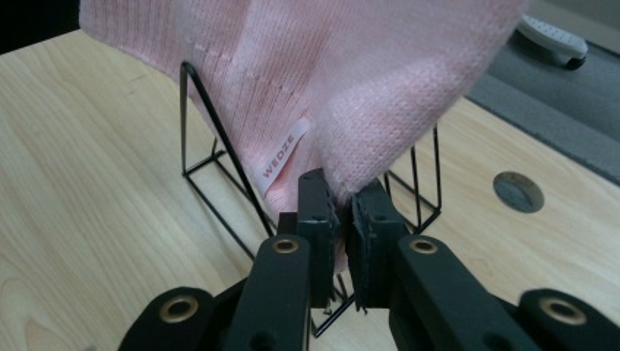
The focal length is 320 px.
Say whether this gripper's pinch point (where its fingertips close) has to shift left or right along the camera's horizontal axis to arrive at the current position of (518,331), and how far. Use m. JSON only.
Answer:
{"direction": "right", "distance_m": 0.022}

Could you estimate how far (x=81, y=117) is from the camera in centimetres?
34.6

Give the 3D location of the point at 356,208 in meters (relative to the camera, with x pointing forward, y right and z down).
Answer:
(0.088, 0.013, 0.009)

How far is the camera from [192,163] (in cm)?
31.8

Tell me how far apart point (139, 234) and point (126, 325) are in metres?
0.072

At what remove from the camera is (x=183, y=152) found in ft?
1.006

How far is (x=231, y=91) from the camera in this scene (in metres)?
0.148

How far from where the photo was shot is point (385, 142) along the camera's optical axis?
87 mm

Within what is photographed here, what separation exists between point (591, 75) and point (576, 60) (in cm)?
9.4

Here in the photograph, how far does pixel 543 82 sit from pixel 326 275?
1.684 m

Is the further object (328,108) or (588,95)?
(588,95)

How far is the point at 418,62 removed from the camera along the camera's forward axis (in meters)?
0.080

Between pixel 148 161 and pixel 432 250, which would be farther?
pixel 148 161

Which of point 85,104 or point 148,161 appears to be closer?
point 148,161

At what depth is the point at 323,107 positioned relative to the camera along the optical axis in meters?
0.110

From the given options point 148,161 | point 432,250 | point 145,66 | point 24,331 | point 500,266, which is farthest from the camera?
point 145,66

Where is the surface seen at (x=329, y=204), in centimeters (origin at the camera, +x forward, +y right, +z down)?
(8.9, 0.6, 0.8)

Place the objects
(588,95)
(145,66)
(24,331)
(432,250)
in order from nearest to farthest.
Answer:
(432,250)
(24,331)
(145,66)
(588,95)

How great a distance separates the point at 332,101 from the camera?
0.104m

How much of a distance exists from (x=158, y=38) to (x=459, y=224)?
10.89 inches

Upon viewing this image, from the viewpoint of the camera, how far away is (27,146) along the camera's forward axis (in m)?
0.319

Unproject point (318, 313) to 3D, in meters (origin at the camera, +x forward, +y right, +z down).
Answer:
(0.242, 0.007, 0.106)

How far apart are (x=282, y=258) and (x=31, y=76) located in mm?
474

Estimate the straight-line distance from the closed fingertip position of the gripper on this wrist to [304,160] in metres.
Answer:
0.019

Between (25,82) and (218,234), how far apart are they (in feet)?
1.043

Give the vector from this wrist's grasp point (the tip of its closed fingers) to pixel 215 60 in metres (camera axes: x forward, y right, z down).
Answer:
(0.032, -0.052, -0.059)

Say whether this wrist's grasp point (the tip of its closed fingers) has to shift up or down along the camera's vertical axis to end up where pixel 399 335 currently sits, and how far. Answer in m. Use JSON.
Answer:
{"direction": "down", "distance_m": 0.028}
